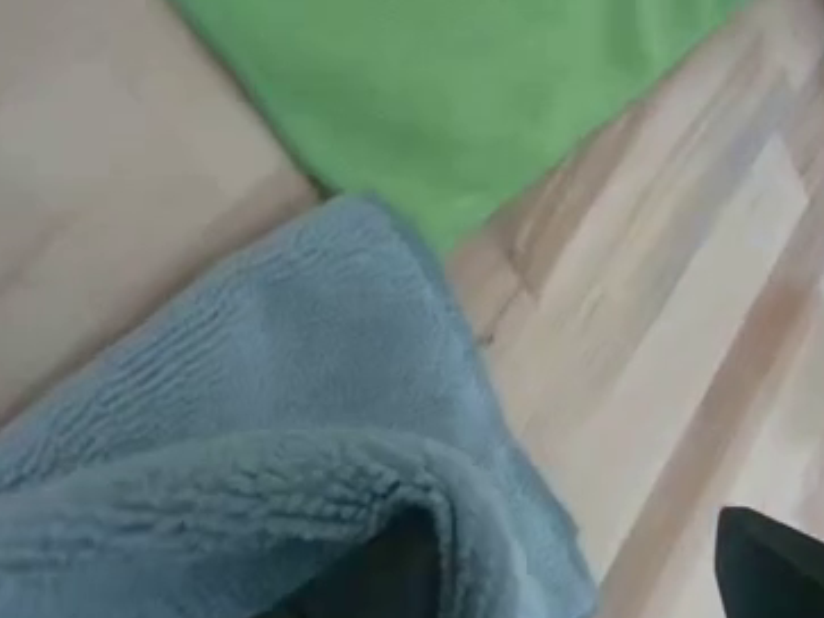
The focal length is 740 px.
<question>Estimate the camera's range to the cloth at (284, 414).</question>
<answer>Roughly 17.4 cm from the viewpoint.</answer>
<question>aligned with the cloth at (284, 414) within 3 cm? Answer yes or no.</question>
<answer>No.</answer>
